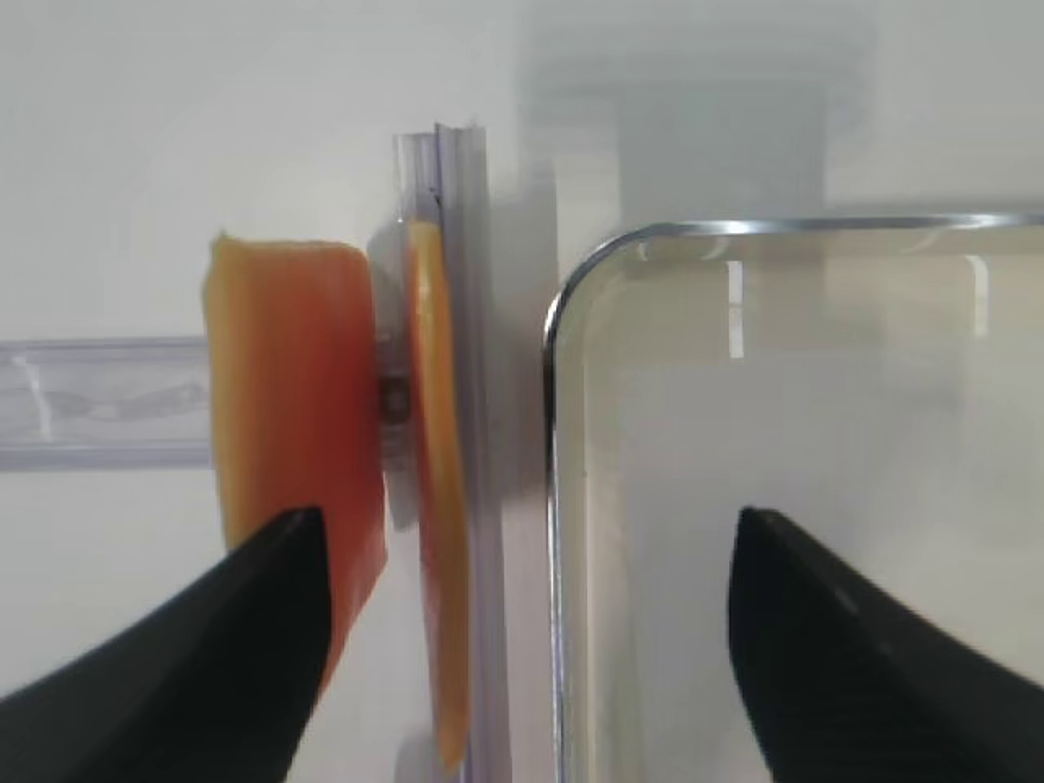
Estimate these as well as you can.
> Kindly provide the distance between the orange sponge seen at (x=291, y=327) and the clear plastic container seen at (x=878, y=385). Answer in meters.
0.154 m
